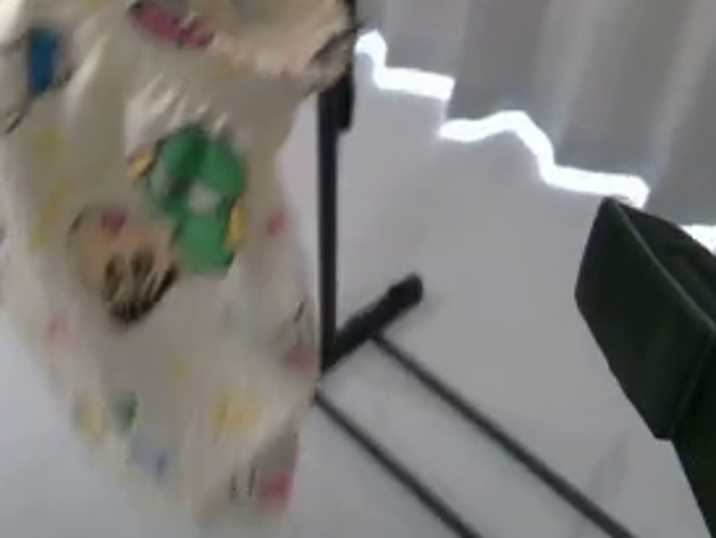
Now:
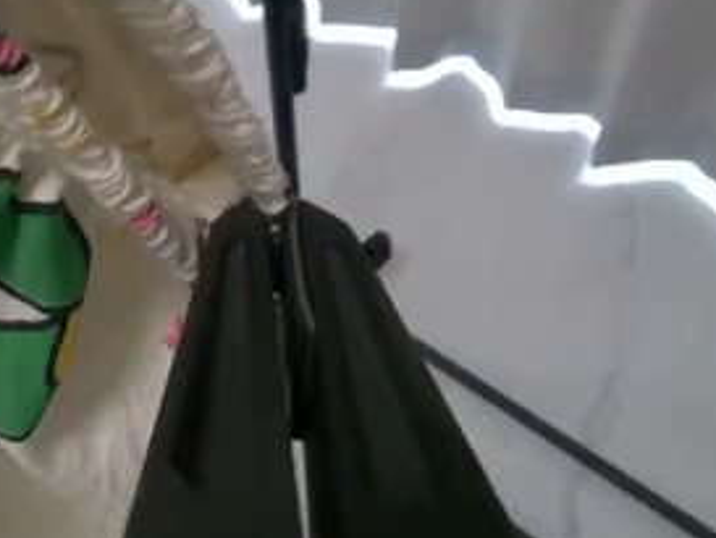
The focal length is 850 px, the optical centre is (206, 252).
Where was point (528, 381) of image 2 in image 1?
[544, 431]
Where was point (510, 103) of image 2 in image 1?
[559, 161]
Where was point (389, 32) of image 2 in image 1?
[447, 82]
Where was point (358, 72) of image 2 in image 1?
[413, 120]
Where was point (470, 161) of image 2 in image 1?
[511, 216]
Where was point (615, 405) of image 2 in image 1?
[626, 463]
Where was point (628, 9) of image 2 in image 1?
[677, 84]
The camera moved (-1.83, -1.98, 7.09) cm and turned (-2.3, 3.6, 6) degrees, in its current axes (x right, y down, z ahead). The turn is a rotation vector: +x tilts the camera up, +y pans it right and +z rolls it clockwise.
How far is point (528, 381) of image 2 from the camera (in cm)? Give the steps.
Same point in image 1: (544, 431)
Lens distortion: small
Corrected for the turn = (544, 431) rotated by (2.3, -3.6, -6) degrees = (496, 360)
Parallax in x = 496 - 528 = -32 px
Pixels from centre = 496 - 206 = 290 px
Depth = (focal length · move right - pixels from centre · move ahead) / parallax = (850 · (-1.83) - 290 · 7.09) / (-32) = (-1555.5 - 2056.1) / (-32) = -3611.6 / (-32) = 112.9 cm
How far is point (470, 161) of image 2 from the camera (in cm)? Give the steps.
Same point in image 1: (511, 216)
Lens distortion: small
Corrected for the turn = (511, 216) rotated by (2.3, -3.6, -6) degrees = (446, 154)
Parallax in x = 446 - 470 = -24 px
Pixels from centre = 446 - 206 = 240 px
Depth = (focal length · move right - pixels from centre · move ahead) / parallax = (850 · (-1.83) - 240 · 7.09) / (-24) = (-1555.5 - 1701.6) / (-24) = -3257.1 / (-24) = 135.7 cm
